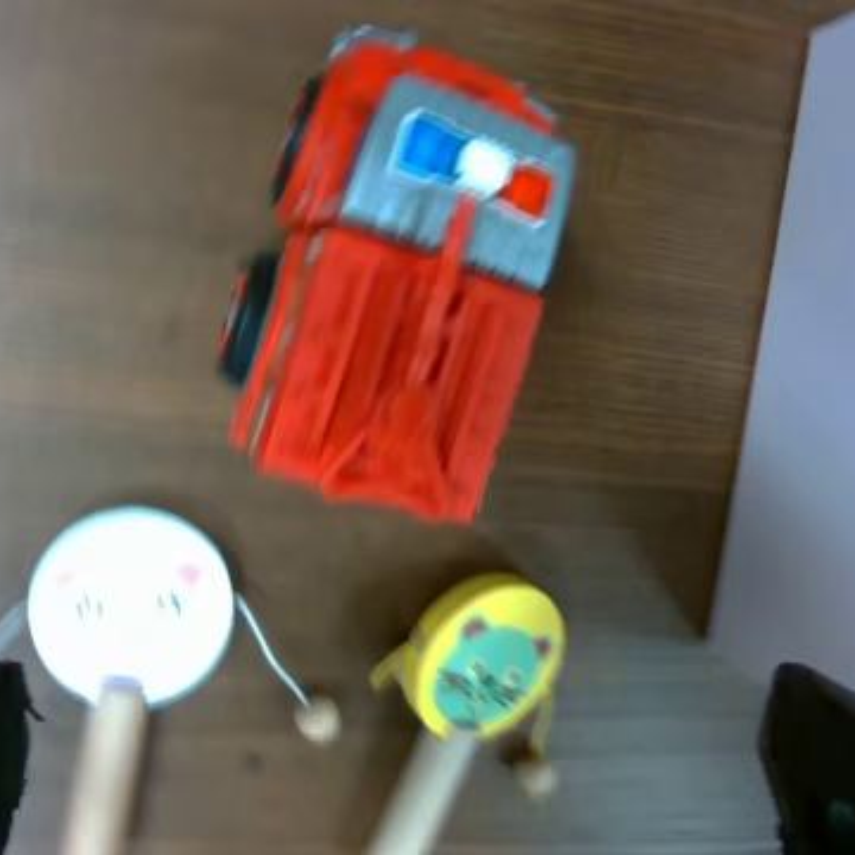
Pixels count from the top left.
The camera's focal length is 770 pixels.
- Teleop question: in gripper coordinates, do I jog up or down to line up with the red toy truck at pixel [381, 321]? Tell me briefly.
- Move the gripper up.
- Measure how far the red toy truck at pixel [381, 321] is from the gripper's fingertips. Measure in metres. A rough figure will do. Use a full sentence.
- The red toy truck at pixel [381, 321] is located 0.07 metres from the end effector's fingertips.
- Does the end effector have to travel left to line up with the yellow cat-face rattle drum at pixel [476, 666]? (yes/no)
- no
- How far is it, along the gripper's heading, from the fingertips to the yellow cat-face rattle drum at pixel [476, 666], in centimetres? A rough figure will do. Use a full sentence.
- Moving straight along its axis, the tool tip reaches the level of the yellow cat-face rattle drum at pixel [476, 666] after 9 centimetres.
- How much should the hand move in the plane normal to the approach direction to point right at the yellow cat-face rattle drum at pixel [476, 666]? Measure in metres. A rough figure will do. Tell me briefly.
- The gripper should go 0.02 metres right and 0.08 metres down.
